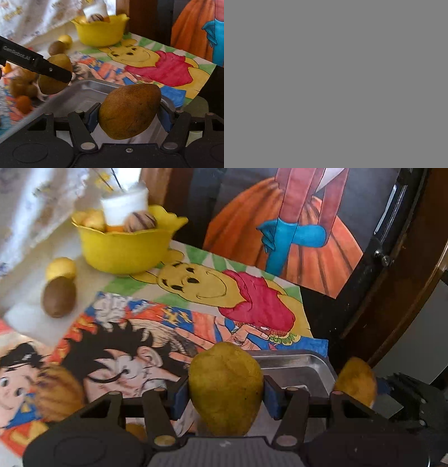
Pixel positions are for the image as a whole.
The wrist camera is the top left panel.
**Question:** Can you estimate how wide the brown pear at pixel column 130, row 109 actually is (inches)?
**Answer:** 2.1 in

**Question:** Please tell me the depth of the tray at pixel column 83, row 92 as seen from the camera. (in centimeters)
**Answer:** 26.5 cm

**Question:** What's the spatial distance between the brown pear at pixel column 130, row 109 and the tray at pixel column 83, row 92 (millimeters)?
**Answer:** 186 mm

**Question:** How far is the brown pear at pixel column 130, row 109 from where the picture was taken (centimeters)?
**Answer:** 10.4 cm

